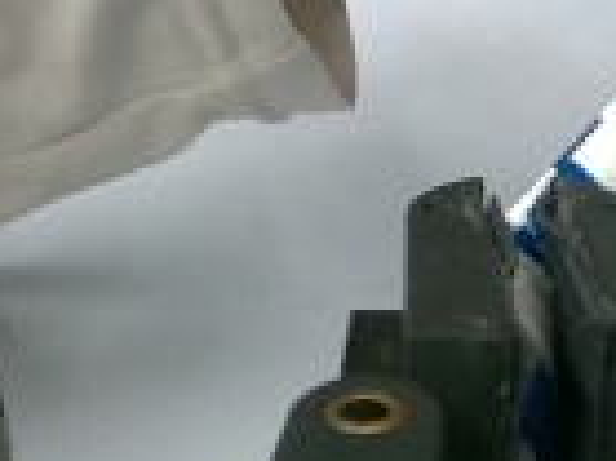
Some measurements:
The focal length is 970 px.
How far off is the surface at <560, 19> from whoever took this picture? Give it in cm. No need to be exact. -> 34 cm
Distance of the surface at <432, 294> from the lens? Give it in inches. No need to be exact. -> 3 in
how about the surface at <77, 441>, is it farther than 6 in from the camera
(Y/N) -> Y
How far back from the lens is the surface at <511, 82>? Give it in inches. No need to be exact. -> 13 in
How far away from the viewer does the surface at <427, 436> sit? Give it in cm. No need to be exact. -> 7 cm
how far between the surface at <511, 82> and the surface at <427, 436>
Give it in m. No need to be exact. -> 0.27 m
